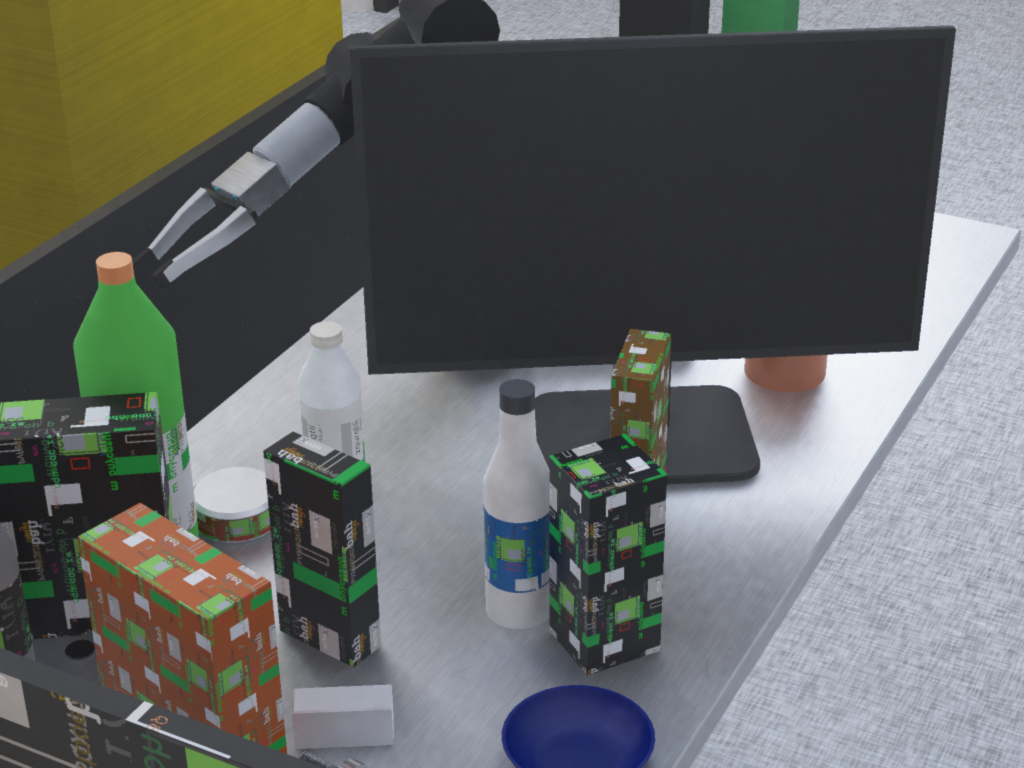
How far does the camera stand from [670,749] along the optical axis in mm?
1557

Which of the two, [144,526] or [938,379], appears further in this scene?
[938,379]

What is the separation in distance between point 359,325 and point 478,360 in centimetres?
30.8

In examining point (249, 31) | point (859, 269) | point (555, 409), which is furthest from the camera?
point (249, 31)

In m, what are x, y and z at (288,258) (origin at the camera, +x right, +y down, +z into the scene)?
(-0.289, -0.162, 2.472)

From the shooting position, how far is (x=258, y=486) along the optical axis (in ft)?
5.98

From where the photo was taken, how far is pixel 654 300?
1.86 meters

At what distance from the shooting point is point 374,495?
1870 mm

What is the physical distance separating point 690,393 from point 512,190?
0.34m

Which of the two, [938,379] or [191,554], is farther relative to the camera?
[938,379]

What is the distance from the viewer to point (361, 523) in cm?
158.8

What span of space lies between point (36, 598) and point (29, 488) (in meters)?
0.12

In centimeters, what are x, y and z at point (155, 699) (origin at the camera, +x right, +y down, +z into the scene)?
(-27.6, 24.4, 148.1)

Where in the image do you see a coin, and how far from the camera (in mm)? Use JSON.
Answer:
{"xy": [80, 649], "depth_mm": 1670}

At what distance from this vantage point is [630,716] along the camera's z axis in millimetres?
1563

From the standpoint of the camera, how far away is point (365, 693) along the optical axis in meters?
1.56

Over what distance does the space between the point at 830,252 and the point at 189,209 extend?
66.2 centimetres

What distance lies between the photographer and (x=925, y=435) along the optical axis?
308.3cm

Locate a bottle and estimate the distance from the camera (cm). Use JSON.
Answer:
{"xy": [331, 393], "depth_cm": 180.0}
